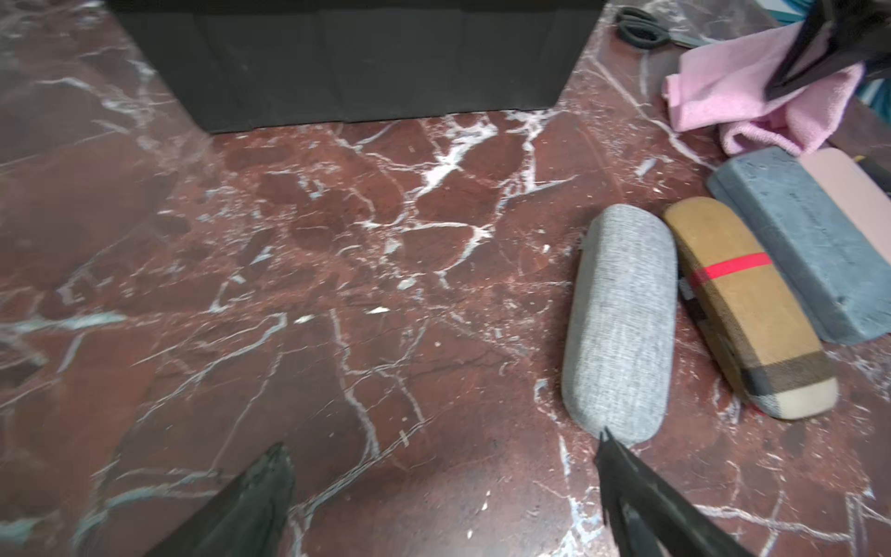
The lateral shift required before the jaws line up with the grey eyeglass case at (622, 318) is 11 centimetres right.
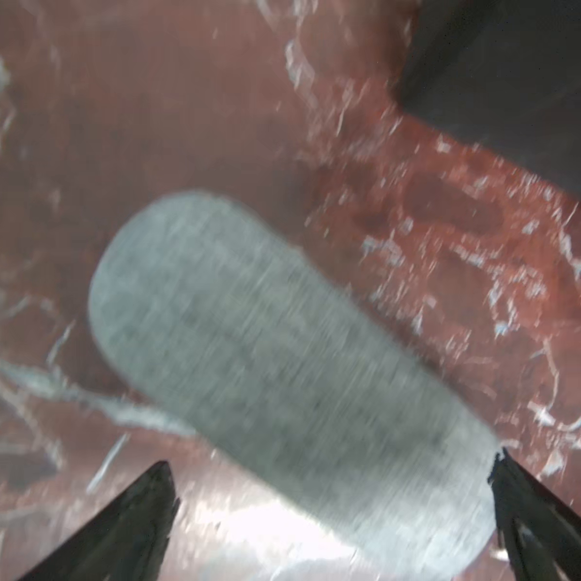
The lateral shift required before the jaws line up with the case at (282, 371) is 2 centimetres left.
